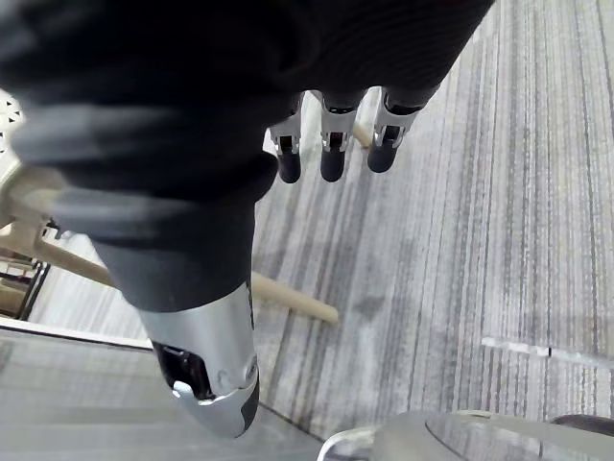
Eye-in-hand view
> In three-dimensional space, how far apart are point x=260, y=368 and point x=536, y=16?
0.747 m
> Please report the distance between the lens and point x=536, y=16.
0.442 m
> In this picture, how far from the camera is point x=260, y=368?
0.551 m
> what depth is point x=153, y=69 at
0.041 m
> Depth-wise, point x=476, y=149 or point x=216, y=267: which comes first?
point x=216, y=267
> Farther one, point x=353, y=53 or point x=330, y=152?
point x=330, y=152
